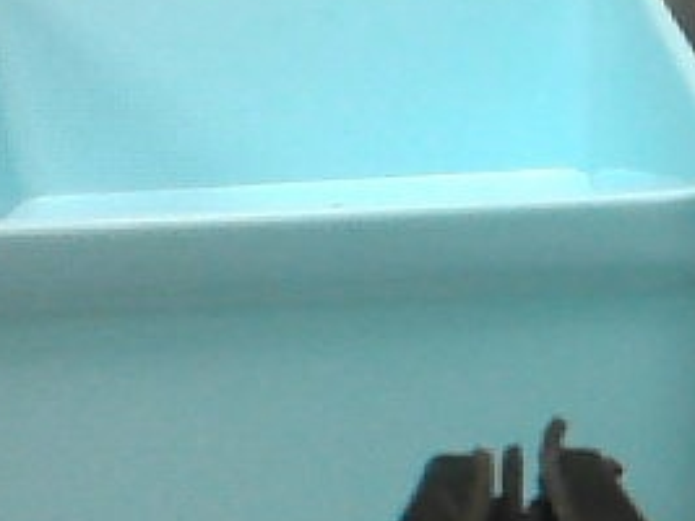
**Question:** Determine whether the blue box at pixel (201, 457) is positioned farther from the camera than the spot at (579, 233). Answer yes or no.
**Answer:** yes

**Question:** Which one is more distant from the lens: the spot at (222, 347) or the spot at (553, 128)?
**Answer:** the spot at (553, 128)

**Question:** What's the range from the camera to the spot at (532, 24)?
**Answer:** 18.6 inches

